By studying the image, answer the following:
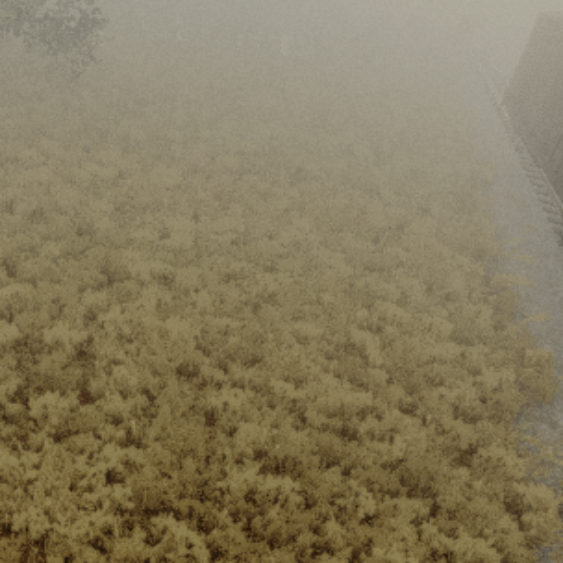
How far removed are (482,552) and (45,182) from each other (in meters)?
13.0

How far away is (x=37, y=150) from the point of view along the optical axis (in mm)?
17038

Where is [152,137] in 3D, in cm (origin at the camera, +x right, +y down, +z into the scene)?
(-451, -475, 2090)

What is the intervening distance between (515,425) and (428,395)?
5.12 ft

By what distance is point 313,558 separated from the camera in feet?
22.9

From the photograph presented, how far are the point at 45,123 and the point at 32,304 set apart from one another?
1179cm

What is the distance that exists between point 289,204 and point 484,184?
29.5 ft

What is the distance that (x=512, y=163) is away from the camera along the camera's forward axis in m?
26.2

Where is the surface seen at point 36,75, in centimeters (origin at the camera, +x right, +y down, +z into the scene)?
(-1068, -873, 2604)

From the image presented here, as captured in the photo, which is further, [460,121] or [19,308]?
[460,121]

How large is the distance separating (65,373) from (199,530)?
3280 millimetres

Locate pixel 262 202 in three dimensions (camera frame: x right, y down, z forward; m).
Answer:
(-0.66, -2.06, 17.19)

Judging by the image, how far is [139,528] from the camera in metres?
6.30

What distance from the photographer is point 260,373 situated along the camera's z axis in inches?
378

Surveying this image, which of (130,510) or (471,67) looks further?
(471,67)

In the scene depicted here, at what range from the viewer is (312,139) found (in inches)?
983

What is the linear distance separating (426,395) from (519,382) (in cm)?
227

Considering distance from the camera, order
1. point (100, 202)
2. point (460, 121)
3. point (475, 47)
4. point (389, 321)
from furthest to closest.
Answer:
point (475, 47)
point (460, 121)
point (100, 202)
point (389, 321)

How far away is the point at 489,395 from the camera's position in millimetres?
10297

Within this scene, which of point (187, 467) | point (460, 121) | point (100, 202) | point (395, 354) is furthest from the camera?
point (460, 121)

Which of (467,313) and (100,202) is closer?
(467,313)

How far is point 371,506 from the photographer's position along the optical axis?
7300 millimetres
